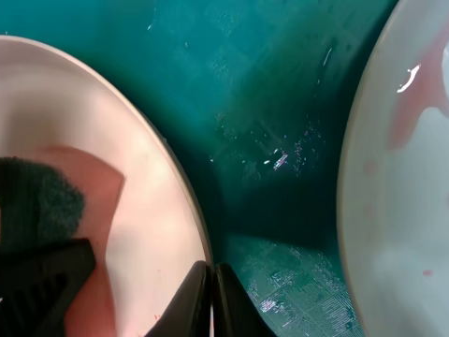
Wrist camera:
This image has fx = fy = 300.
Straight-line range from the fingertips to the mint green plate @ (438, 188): 7 cm.
